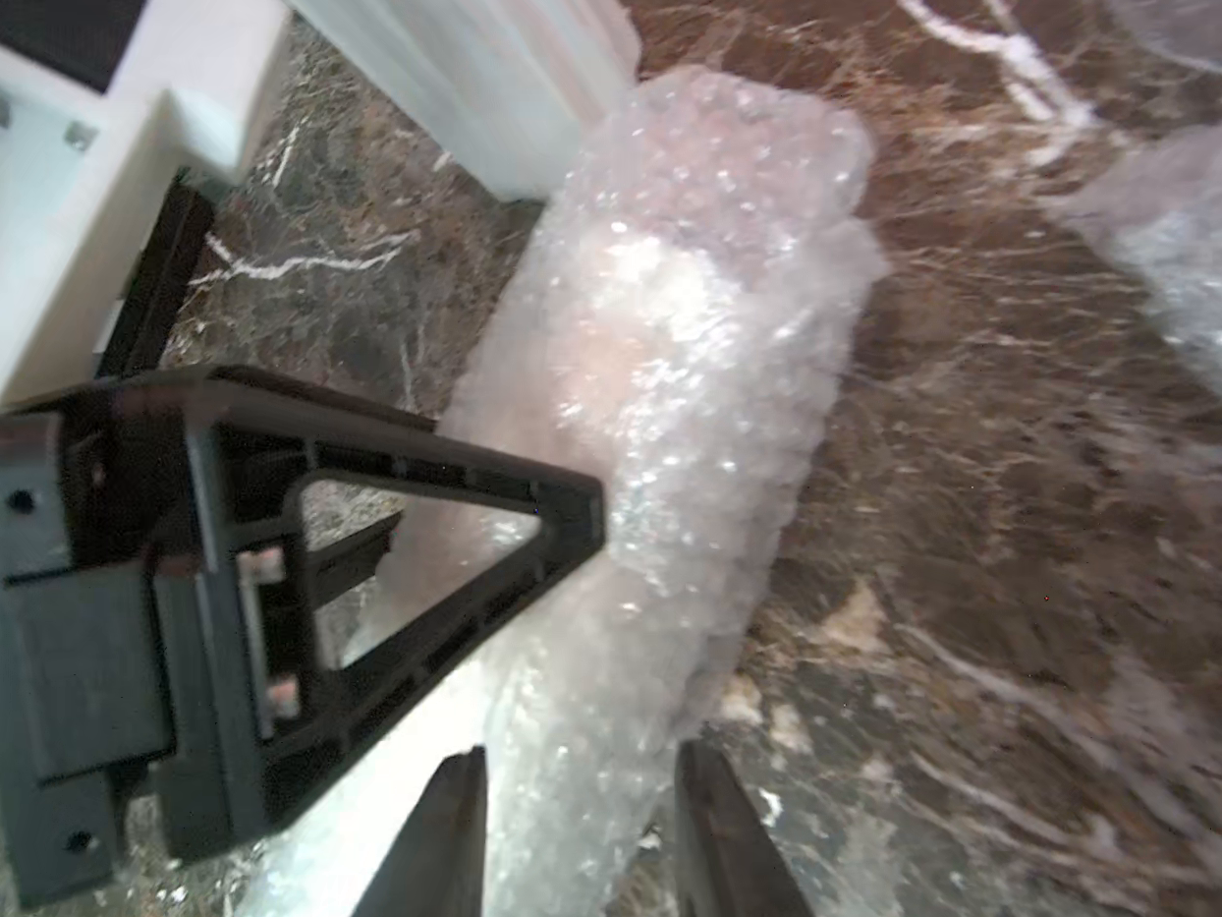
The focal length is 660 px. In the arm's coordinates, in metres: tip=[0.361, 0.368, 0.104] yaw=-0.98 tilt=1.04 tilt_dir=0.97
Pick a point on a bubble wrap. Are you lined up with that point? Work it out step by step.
Bubble wrap: at (661, 356)
Going straight down, the gripper lands at: (755, 781)
Error right in the image ≈ 0.008 m (measured parallel to the ground, though from here the point appears left of the landing spot)
Error up in the image ≈ 0.075 m
Image right, in the arm's axes = (cos(yaw), sin(yaw)) = (cos(-0.98), sin(-0.98)) = (0.557, -0.830)
Image up, in the arm's axes = (-sin(yaw), cos(yaw)) = (0.830, 0.557)
Move = error right × image right + error up × image up = 0.008 × (0.557, -0.830) + 0.075 × (0.830, 0.557) = (0.067, 0.035) m
New position = tip + move = (0.361, 0.368) + (0.067, 0.035) = (0.428, 0.403) m
Distance to move = √(0.067² + 0.035²) = 0.076 m
Lined up (within 0.02 m)? 0.076 ≥ 0.02, so no
